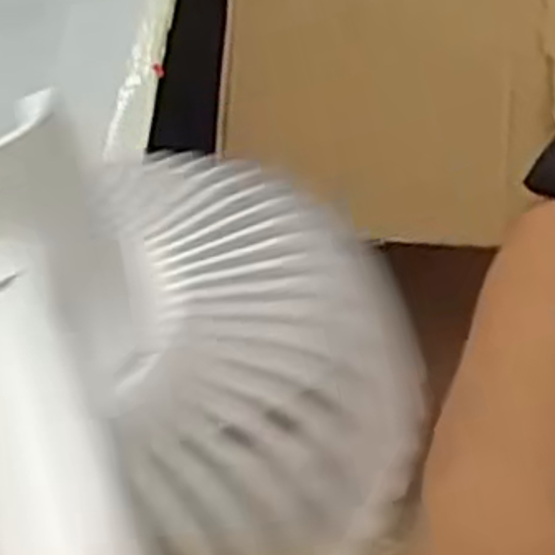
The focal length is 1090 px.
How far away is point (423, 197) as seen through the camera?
2.141 feet

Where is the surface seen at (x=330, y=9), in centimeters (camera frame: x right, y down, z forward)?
(3.2, -16.3, 65.4)

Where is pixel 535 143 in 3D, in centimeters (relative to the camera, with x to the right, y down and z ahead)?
(15.2, -8.0, 65.1)

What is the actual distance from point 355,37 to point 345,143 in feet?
0.213

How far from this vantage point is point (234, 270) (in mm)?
209

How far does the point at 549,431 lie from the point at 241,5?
0.442 meters

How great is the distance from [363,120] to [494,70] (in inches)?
3.27

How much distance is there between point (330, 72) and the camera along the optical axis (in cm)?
65.7

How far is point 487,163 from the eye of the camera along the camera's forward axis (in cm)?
65.2

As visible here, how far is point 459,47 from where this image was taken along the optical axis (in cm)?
65.6

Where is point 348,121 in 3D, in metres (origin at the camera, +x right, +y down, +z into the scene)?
(0.043, -0.094, 0.658)

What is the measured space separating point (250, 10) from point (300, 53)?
0.040m

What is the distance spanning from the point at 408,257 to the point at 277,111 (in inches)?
4.63

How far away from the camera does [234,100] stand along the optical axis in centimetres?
65.5

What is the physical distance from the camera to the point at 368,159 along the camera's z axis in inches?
25.86

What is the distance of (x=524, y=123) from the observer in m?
0.653

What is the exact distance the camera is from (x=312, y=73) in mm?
658

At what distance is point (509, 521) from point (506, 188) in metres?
0.437
